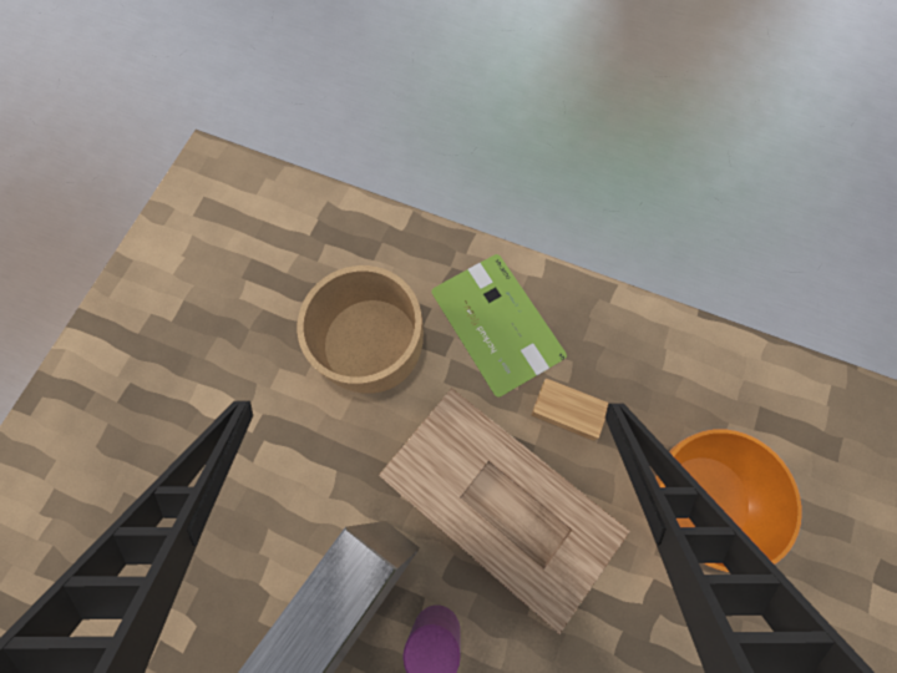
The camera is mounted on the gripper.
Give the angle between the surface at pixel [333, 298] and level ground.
87 deg
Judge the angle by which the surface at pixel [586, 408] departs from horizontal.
0 deg
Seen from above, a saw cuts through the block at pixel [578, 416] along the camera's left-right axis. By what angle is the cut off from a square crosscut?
63 deg
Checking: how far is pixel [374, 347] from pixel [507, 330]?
87 mm
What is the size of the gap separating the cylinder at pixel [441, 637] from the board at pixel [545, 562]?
30 mm
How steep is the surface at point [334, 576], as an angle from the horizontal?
0 deg
